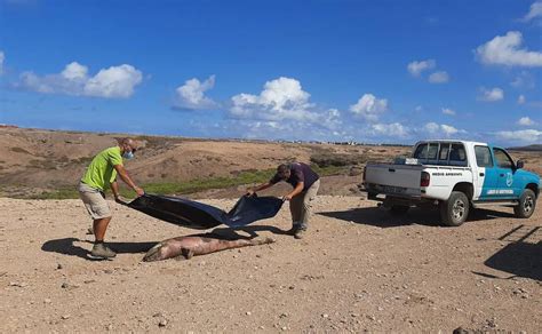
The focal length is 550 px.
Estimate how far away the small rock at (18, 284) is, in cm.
696.9
